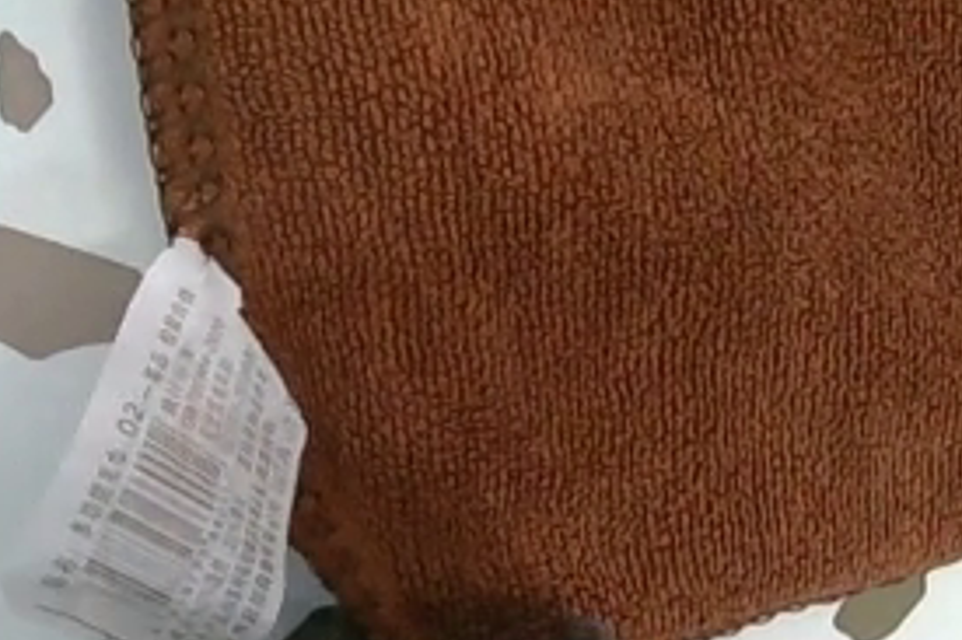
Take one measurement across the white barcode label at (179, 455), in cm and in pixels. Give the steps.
Physical size ≈ 2.2 cm
Endpoints: (86, 414), (293, 507)
Size in pixels = √((293 − 86)² + (507 − 414)²) = 227 px
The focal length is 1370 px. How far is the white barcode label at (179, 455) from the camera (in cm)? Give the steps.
Distance from the camera = focal length × physical size / size in pixels = 1370 × 2.2 / 227 = 13.3 cm
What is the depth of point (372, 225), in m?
0.132
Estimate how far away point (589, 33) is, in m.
0.134
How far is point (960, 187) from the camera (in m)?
0.153
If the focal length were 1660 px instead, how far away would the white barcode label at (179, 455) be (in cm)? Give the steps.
Distance from the camera = focal length × physical size / size in pixels = 1660 × 2.2 / 227 = 16.1 cm
